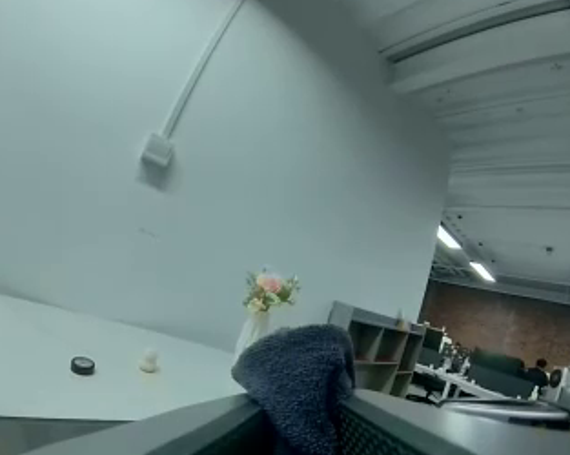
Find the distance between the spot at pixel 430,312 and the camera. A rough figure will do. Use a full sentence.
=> The camera is separated from the spot at pixel 430,312 by 5.2 metres.
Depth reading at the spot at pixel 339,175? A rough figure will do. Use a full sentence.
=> The distance between the camera and the spot at pixel 339,175 comes out to 1.4 metres.
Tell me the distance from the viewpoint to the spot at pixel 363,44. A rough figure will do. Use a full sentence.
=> Measured from the camera, the spot at pixel 363,44 is 1.5 metres away.
